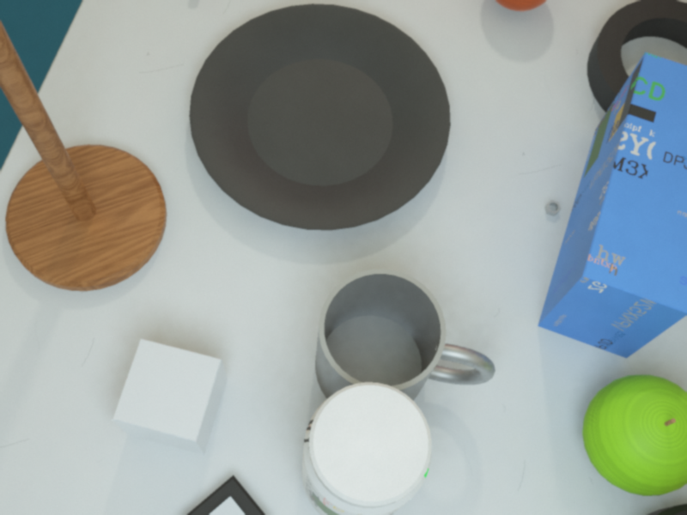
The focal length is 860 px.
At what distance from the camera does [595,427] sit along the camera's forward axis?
0.512 m

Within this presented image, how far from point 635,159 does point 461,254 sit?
136mm

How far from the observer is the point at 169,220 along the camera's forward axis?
597mm

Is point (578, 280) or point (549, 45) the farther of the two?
point (549, 45)

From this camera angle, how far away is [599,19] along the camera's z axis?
0.681m

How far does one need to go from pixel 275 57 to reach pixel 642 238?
300 mm

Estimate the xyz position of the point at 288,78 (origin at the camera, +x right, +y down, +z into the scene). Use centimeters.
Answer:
(-4.1, -13.4, 64.0)

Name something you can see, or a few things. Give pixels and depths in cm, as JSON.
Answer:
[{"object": "plate", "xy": [319, 117], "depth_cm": 62.9}, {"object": "jar", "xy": [365, 451], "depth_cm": 42.8}]

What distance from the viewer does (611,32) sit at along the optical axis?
0.647 m

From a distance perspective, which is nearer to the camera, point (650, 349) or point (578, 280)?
point (578, 280)

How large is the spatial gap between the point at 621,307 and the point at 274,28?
0.325 m

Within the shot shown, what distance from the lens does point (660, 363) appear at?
0.578 meters

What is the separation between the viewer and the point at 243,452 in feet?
1.774

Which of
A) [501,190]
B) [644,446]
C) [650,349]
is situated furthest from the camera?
[501,190]

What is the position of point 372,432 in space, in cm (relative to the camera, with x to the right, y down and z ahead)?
(1.4, 8.8, 43.2)

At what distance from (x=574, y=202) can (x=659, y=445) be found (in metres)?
0.193

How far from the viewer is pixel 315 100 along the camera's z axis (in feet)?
2.080

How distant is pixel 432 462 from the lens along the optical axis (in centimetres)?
54.5
